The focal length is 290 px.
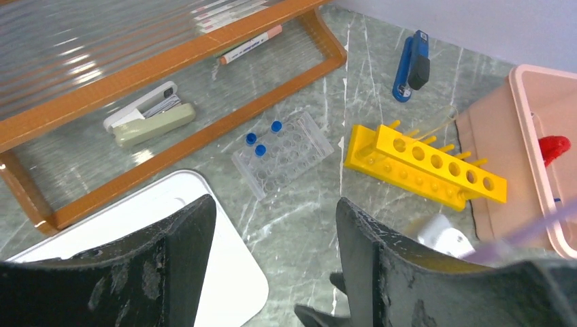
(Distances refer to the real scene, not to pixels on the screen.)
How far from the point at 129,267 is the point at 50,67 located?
1.506ft

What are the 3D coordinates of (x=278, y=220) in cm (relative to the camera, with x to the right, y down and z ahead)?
(-1.3, 8.0, 43.1)

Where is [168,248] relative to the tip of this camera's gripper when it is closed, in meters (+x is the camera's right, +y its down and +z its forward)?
(-0.030, 0.008, -0.060)

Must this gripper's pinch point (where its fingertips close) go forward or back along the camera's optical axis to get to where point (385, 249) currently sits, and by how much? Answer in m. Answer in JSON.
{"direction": "back", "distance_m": 0.069}

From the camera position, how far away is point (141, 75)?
271 mm

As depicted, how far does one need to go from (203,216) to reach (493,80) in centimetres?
73.8

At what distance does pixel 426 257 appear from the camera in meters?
0.074

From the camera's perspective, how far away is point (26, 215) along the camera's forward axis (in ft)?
1.034

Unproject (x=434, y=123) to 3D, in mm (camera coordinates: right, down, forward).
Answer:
(282, -80, 560)

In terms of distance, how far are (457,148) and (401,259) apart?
0.577 m

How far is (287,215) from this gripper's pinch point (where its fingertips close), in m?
0.292

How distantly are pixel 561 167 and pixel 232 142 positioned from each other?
0.608m

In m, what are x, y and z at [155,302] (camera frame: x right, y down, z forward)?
(-0.037, 0.038, 0.081)

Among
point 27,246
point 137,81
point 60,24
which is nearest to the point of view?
point 137,81

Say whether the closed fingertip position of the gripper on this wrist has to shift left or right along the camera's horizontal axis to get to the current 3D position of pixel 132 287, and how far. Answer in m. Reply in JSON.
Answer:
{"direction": "left", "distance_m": 0.031}

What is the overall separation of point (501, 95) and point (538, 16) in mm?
229

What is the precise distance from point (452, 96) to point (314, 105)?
0.306 metres

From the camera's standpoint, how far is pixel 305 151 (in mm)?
470

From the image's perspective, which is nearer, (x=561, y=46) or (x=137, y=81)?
(x=137, y=81)

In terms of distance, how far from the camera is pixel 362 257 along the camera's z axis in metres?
0.097

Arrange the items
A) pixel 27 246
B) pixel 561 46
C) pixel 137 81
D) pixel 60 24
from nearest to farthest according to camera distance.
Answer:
pixel 137 81 < pixel 27 246 < pixel 60 24 < pixel 561 46

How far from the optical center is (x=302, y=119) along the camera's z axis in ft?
1.583

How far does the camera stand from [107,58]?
1.345 feet

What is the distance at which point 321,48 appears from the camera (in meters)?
0.522

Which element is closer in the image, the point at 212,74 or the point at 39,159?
the point at 39,159

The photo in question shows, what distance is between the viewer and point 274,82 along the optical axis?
1.596 ft
